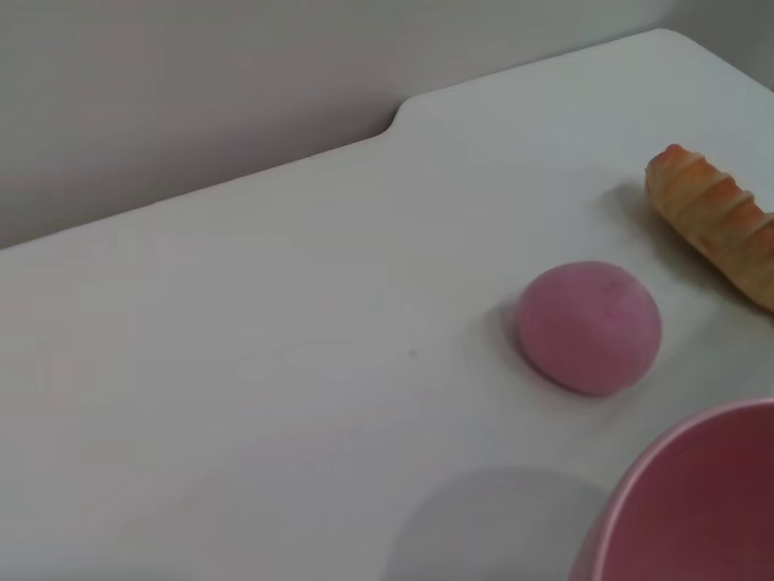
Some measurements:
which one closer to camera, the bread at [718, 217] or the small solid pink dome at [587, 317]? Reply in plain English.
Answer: The small solid pink dome is closest.
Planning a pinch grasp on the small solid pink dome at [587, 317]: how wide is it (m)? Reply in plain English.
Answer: 0.064 m
